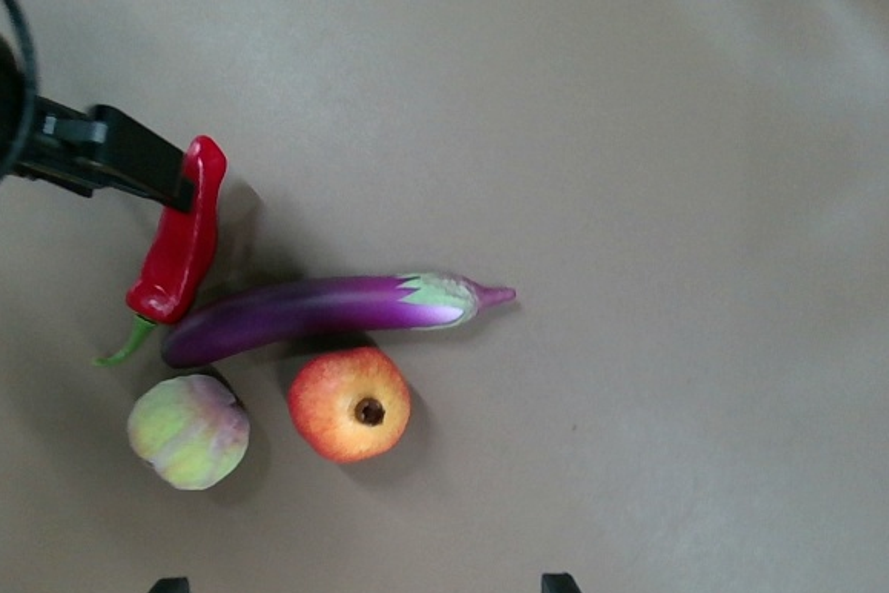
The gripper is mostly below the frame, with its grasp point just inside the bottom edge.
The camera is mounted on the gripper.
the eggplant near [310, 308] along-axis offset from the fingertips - 24.0 centimetres
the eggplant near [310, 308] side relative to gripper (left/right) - left
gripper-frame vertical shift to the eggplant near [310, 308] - up by 7.4 centimetres
